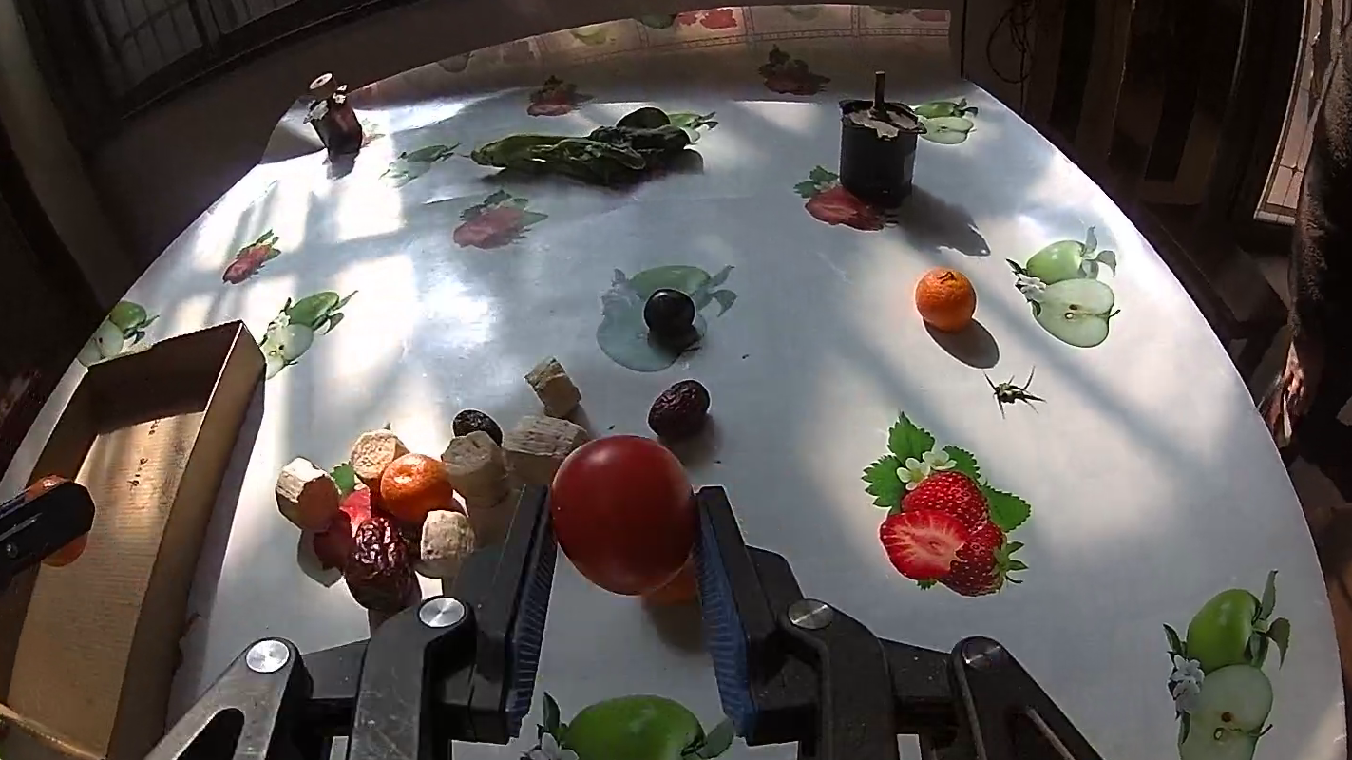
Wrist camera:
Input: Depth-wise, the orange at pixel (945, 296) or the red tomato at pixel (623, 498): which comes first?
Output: red tomato
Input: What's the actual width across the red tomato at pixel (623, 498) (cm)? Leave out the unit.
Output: 2.8
